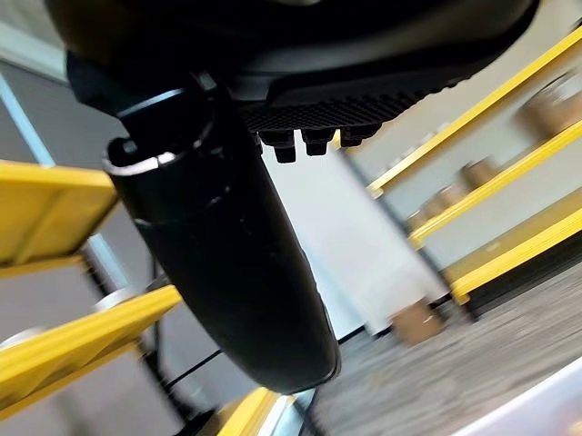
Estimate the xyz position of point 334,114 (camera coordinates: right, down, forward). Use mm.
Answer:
(11, -26, 65)

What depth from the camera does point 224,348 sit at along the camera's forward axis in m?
0.070

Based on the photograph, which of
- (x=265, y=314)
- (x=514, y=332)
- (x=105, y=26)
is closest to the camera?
(x=105, y=26)

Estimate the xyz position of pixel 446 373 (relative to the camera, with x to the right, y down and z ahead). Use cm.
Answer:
(71.9, 68.3, 125.7)

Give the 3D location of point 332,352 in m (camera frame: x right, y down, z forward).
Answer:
(0.012, 0.037, 0.079)

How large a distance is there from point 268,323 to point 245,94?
5.2 centimetres

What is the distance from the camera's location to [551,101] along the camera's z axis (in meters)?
1.185

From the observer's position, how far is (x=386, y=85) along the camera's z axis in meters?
0.053

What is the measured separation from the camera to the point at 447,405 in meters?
1.106

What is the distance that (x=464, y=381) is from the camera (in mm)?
1157

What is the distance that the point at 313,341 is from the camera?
7.3 centimetres

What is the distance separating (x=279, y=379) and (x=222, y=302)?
0.032m

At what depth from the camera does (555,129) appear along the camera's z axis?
1.206 metres

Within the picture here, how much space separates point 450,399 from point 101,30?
4.876 ft

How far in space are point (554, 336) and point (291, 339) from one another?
56.87 inches

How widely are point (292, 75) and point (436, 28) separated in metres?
0.024

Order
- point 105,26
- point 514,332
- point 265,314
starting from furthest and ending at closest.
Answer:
1. point 514,332
2. point 265,314
3. point 105,26

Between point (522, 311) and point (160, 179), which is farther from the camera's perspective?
point (522, 311)

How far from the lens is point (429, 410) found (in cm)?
115.2

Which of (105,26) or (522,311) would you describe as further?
(522,311)

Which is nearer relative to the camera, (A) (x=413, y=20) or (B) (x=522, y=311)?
(A) (x=413, y=20)

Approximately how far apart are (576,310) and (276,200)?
60.57 inches

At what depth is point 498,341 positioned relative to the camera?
1.207m
